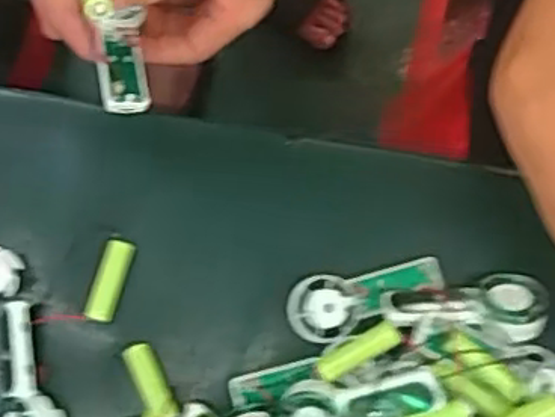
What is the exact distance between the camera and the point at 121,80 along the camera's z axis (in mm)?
486

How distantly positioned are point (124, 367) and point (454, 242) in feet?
0.75

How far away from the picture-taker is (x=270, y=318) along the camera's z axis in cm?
56.6

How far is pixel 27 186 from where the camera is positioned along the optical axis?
57.1 cm

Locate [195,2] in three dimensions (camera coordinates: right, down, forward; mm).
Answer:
(-55, -136, 550)

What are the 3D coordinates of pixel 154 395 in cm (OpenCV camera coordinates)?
(-7.5, 10.9, 51.9)

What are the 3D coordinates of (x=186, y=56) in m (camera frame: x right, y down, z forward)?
(-0.057, -0.094, 0.518)

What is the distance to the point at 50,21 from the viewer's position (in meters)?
0.49

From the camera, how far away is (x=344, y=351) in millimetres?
514

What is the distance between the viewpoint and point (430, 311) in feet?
1.72

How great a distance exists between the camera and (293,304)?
538mm

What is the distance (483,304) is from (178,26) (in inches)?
10.10

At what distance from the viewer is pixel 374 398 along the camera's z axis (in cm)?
50.2

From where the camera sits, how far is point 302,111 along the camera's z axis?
1.38 meters
